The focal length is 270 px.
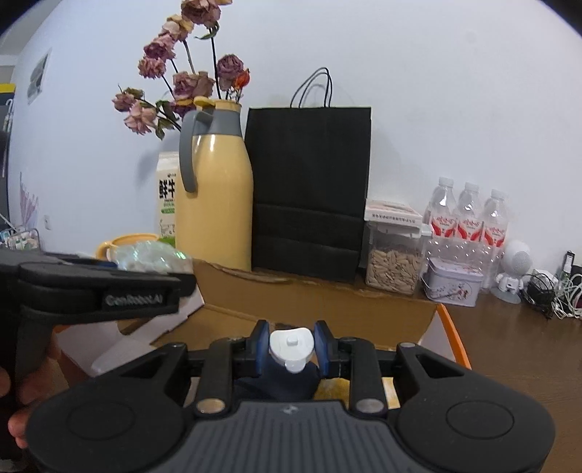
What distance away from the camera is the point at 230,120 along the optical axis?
394 mm

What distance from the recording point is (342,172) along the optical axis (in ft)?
1.493

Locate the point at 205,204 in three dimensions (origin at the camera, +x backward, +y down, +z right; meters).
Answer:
(-0.396, -0.089, -0.132)

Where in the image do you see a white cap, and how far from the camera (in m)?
[291, 345], 0.118 m

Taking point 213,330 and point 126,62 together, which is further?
point 126,62

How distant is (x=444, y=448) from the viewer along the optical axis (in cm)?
3.8

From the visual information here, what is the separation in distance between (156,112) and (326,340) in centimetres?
57.2

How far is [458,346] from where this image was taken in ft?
0.624

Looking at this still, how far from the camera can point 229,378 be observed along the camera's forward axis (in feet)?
0.229

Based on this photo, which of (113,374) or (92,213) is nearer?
(113,374)

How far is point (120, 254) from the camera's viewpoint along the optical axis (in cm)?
18.1

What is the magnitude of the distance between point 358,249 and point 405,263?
0.090 m

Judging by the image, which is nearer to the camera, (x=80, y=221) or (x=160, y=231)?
(x=160, y=231)

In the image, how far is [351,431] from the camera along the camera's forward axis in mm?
48

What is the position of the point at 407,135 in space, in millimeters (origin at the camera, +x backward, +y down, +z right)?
(-495, -272, 248)

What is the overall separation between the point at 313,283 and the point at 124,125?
0.877 meters

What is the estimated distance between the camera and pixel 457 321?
14.78 inches

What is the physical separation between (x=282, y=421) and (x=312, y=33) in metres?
0.722
